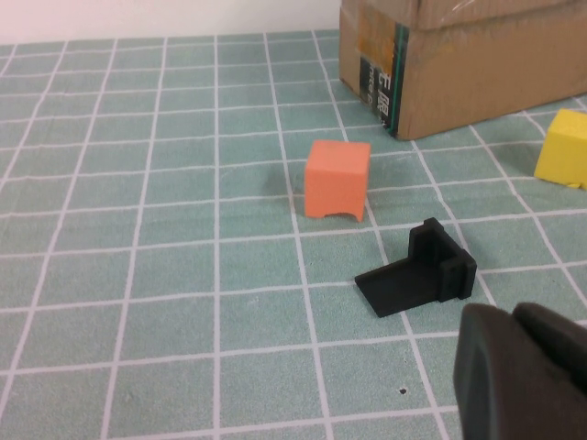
Input: What distance separates the black bracket at pixel 417,267 from the camera?
Output: roughly 30.7 cm
Input: the depth at the surface at 94,367?
Output: roughly 27.1 cm
Input: Give the 3D distance separating the surface at 60,81 and the black bracket at pixel 417,267.
Output: roughly 36.9 cm
Input: What's the camera's distance to the surface at 499,267?
Output: roughly 31.3 cm
